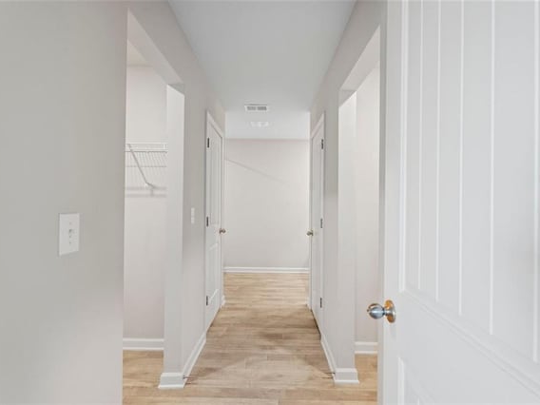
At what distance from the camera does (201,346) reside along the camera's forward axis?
9.55 ft

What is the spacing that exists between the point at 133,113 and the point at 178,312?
68.6 inches

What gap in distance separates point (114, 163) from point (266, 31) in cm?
153

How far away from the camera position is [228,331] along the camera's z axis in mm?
3368

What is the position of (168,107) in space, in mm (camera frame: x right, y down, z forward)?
(-711, -664, 2349)

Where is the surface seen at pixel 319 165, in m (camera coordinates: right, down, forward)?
(0.51, -0.37, 3.44)

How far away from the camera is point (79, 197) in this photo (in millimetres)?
1064

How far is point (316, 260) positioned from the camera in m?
3.56

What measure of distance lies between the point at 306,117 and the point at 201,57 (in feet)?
6.98

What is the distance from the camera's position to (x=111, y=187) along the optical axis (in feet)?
4.22

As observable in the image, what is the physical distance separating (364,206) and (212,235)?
5.14 ft

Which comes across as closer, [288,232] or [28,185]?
[28,185]

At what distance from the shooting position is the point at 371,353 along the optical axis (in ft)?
9.66

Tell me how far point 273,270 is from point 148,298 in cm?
354

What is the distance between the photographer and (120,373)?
1352 millimetres

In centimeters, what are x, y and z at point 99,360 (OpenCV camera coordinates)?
(-61, 56, 119)

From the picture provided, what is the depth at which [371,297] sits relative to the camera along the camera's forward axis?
295 centimetres

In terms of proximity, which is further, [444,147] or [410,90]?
[410,90]

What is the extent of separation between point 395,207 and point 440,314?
1.03 ft

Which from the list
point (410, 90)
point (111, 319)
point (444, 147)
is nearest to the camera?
point (444, 147)

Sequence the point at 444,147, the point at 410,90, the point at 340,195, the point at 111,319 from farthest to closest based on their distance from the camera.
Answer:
the point at 340,195 > the point at 111,319 > the point at 410,90 > the point at 444,147

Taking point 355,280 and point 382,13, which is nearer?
point 382,13

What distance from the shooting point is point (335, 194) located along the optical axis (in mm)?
2608
